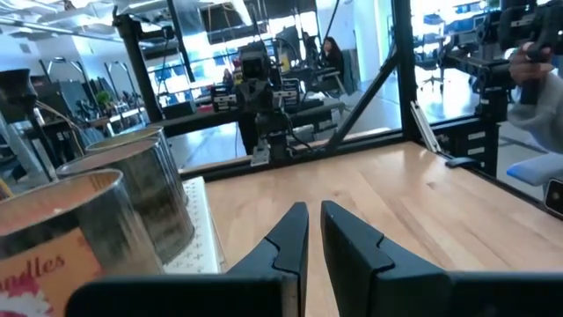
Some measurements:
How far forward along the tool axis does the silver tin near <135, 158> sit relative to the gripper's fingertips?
9.2 cm
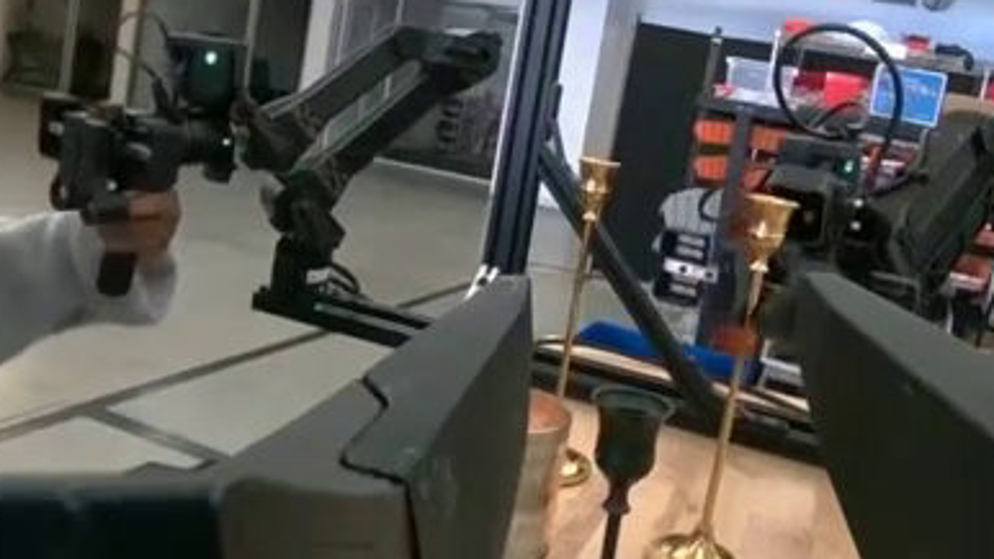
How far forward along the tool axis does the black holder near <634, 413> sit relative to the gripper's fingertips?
17.9 cm
